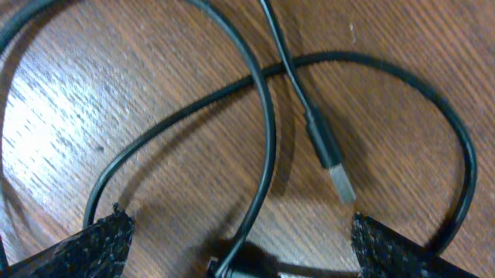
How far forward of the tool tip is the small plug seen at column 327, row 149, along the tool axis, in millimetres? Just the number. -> 8
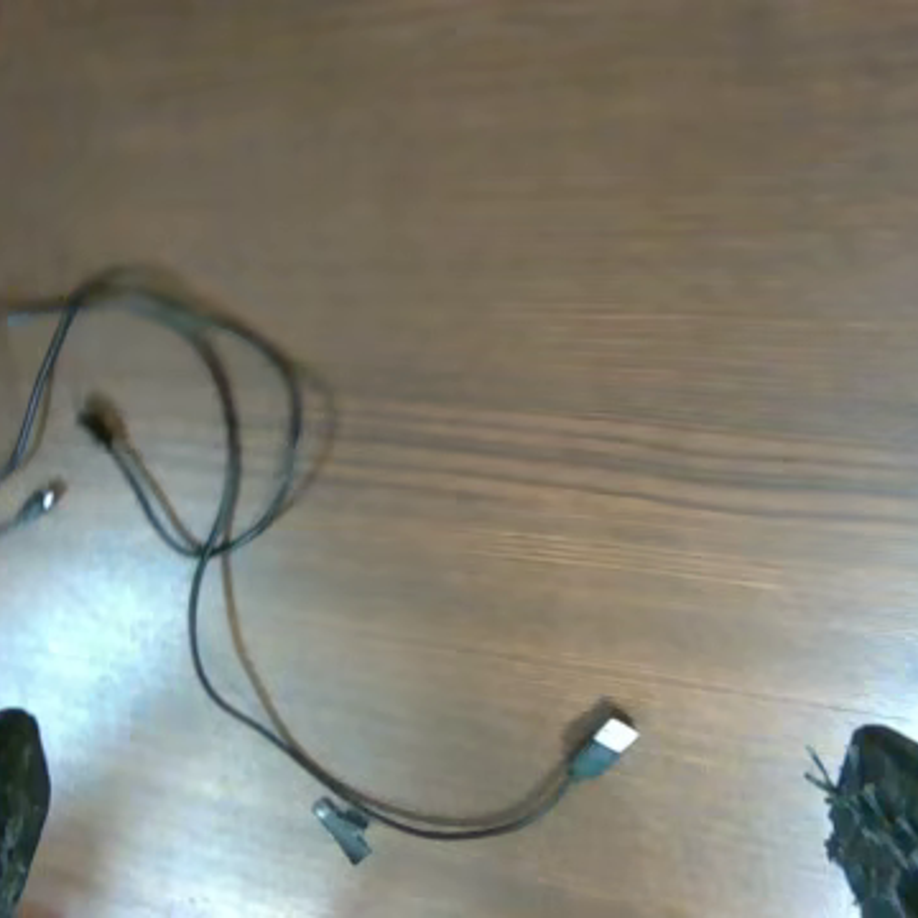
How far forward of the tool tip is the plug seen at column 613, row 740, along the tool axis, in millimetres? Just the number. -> 185
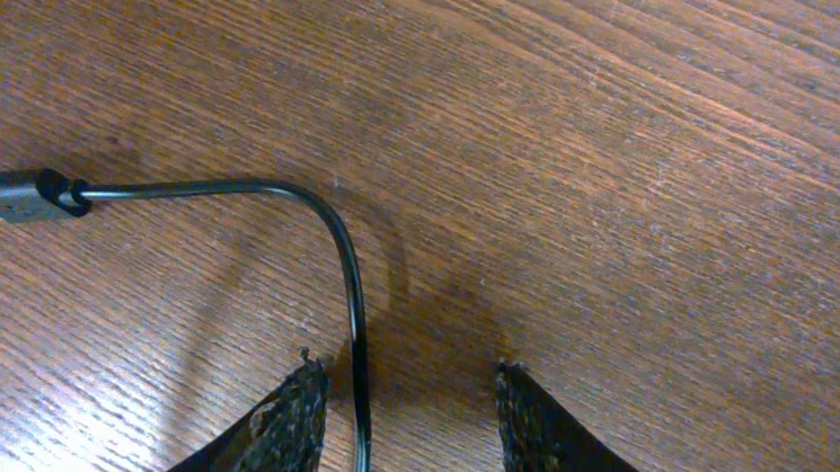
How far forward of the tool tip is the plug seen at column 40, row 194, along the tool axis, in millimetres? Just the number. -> 21
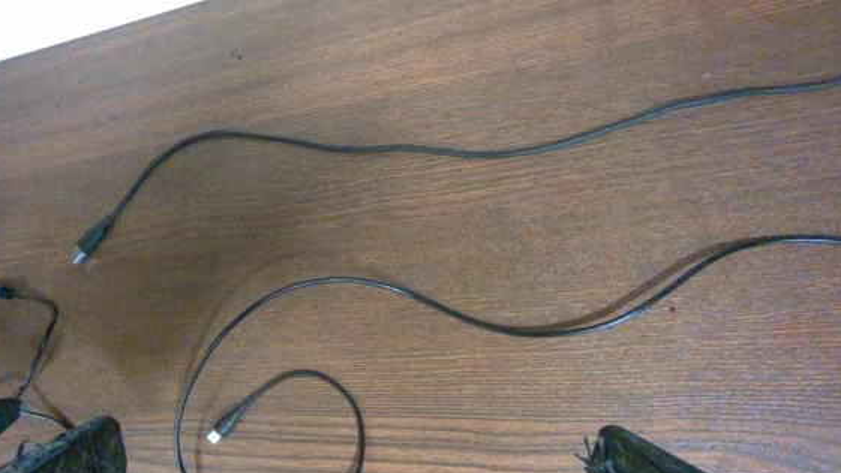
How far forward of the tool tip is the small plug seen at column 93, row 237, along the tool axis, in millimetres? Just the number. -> 318
